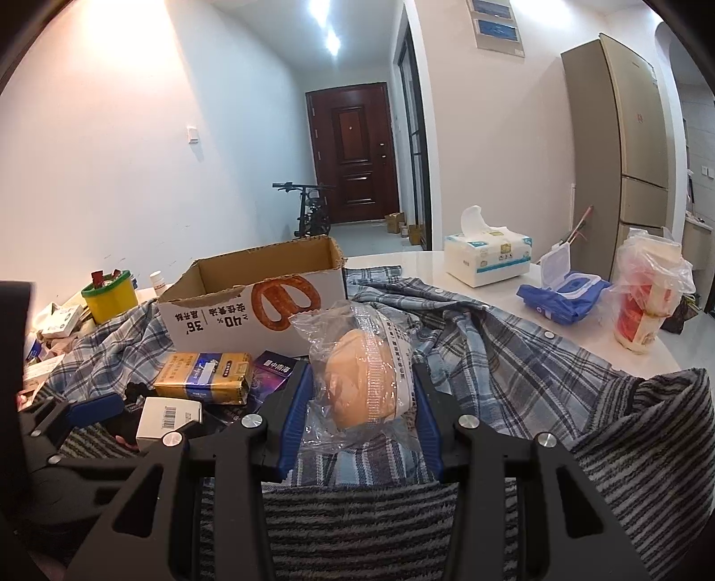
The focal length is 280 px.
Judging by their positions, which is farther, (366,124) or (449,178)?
(366,124)

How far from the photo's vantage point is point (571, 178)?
120.9cm

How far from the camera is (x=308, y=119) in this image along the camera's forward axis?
3.36 meters

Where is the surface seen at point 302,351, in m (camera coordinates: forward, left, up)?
(0.288, 0.058, -0.057)

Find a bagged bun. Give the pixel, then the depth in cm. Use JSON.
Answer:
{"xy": [357, 384], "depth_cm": 10.5}

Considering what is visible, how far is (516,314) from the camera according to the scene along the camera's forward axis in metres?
0.32

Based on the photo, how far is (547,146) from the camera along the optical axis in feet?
3.77

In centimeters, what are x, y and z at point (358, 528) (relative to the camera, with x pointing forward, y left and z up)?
(10.6, -0.1, -11.9)

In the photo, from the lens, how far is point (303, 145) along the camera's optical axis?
3158 mm

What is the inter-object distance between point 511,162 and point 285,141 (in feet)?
7.31

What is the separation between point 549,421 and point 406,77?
10.010 ft

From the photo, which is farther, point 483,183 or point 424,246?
point 424,246

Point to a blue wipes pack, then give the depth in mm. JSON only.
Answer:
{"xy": [563, 299], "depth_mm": 265}

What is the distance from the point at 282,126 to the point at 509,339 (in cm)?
296.9

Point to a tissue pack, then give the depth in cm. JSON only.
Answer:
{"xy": [486, 259], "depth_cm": 37.3}

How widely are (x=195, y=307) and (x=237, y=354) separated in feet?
0.23

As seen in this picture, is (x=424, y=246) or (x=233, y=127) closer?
(x=233, y=127)

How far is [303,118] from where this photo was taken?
3.13 m

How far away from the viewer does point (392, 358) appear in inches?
4.42

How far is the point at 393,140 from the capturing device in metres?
3.48

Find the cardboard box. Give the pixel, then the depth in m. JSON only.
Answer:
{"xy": [250, 313], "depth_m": 0.260}
